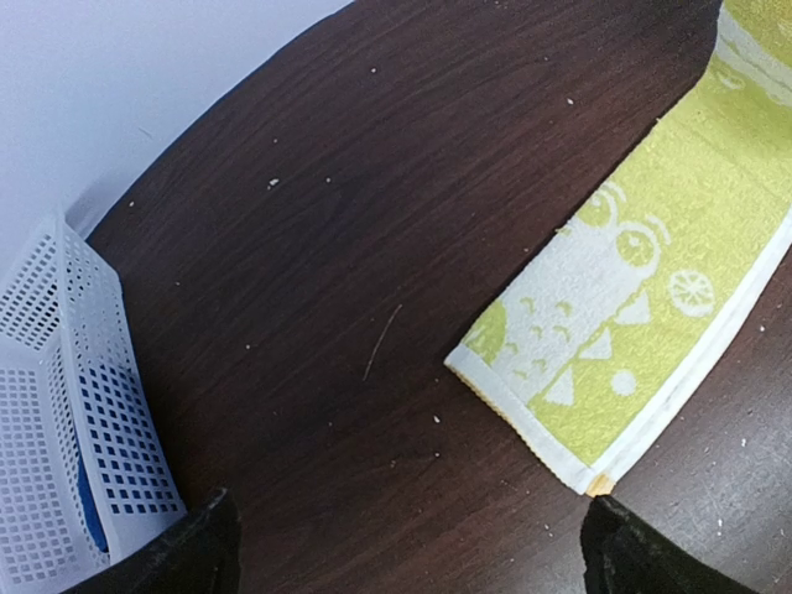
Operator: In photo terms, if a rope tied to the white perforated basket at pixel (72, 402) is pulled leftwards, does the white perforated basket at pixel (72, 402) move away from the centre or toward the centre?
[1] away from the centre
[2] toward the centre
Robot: [1] away from the centre
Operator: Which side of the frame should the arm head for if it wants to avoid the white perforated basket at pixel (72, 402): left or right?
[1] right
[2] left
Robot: [1] right
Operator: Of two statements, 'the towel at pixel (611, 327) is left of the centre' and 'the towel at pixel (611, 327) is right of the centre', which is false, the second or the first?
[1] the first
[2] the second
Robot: [1] the first
